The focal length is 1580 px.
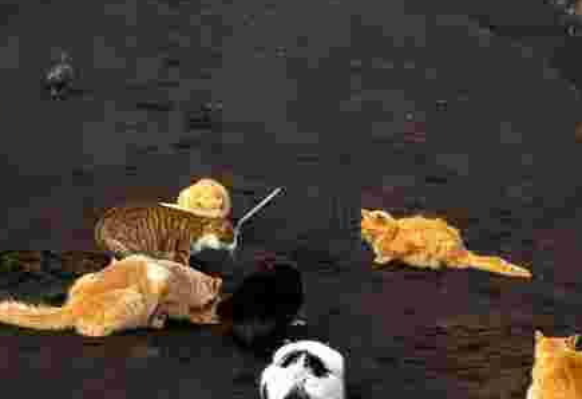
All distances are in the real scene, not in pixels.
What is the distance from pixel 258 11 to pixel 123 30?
1862 mm

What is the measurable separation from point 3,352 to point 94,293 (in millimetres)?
474

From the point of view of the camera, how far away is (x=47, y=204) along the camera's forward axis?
8057 mm

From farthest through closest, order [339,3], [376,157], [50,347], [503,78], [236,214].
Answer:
1. [339,3]
2. [503,78]
3. [376,157]
4. [236,214]
5. [50,347]

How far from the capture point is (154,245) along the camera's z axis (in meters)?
6.74

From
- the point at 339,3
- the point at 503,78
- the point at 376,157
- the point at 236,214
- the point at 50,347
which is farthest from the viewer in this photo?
the point at 339,3

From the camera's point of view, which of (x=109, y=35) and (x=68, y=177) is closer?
(x=68, y=177)

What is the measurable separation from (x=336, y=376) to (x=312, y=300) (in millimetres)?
1337

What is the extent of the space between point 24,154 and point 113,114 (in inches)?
50.9

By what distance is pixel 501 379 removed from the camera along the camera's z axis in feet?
19.3

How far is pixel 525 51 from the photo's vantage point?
1341 cm

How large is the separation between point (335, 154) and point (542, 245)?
2064 millimetres

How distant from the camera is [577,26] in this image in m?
14.8

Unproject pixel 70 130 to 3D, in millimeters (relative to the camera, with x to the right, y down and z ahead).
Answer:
(-1385, -431, 9843)

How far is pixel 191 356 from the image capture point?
6.00 metres

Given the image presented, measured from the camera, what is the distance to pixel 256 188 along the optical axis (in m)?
8.49

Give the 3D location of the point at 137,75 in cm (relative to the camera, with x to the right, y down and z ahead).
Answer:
(-115, -93, 1175)

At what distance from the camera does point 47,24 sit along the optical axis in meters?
14.0

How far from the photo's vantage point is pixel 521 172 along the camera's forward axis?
30.1 ft

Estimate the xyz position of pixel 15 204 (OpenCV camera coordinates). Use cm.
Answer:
(-141, 3, 804)

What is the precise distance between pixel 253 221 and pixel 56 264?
1176mm

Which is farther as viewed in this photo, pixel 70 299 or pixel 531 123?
pixel 531 123

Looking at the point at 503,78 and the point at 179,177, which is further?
the point at 503,78
